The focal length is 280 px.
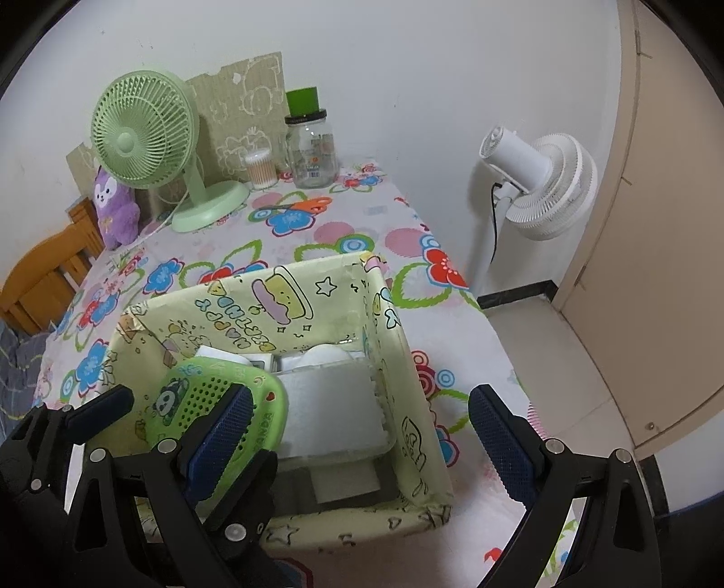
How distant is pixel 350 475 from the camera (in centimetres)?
14.4

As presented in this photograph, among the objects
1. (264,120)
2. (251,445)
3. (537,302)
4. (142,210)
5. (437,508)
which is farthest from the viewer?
(537,302)

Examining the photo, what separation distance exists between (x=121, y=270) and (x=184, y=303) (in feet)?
1.344

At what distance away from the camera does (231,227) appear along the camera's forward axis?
1.349 ft

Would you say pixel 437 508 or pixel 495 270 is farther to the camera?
pixel 495 270

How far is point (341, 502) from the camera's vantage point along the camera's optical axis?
0.474ft

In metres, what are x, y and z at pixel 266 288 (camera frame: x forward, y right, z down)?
(0.173, -0.060, -0.014)

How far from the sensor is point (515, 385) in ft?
0.667

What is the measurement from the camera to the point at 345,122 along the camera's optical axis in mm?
511

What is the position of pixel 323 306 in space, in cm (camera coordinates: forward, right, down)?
(19.0, -2.5, -0.2)

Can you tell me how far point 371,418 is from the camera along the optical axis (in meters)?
0.136

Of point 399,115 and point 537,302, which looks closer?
point 399,115

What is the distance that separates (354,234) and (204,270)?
215 mm

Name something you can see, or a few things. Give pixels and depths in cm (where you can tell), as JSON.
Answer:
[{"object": "white foam tray", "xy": [335, 412], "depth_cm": 13.7}, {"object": "wooden chair", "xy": [41, 275]}, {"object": "white floor fan", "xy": [534, 180], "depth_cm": 48.1}, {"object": "case", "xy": [217, 398]}]

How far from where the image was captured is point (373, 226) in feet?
1.206

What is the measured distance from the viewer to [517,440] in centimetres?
6.9

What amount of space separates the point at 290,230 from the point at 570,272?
1.206 metres

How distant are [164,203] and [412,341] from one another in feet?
2.168
